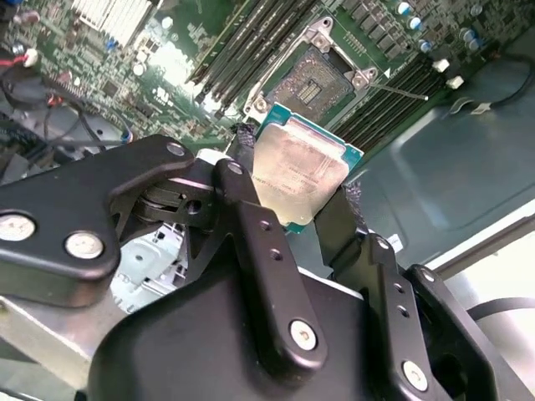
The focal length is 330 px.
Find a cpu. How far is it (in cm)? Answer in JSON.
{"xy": [302, 168], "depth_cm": 14.3}
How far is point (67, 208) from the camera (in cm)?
6.6
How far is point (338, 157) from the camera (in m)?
0.142
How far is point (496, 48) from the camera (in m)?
0.261
